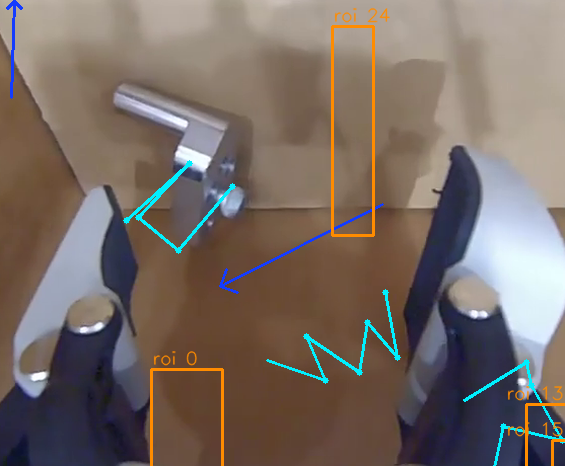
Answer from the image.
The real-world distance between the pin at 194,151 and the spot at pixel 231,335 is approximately 6 centimetres.
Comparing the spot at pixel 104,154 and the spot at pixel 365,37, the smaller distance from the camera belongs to the spot at pixel 365,37.
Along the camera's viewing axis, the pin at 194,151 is 13 centimetres out.
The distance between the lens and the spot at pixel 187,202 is 14 centimetres.
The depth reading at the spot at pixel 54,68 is 13 centimetres.
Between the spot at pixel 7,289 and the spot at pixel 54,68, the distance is 7 centimetres.
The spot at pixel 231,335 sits 15 centimetres from the camera.
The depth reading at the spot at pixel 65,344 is 8 centimetres.
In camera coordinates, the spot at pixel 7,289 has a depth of 14 centimetres.
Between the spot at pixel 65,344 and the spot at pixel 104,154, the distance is 9 centimetres.
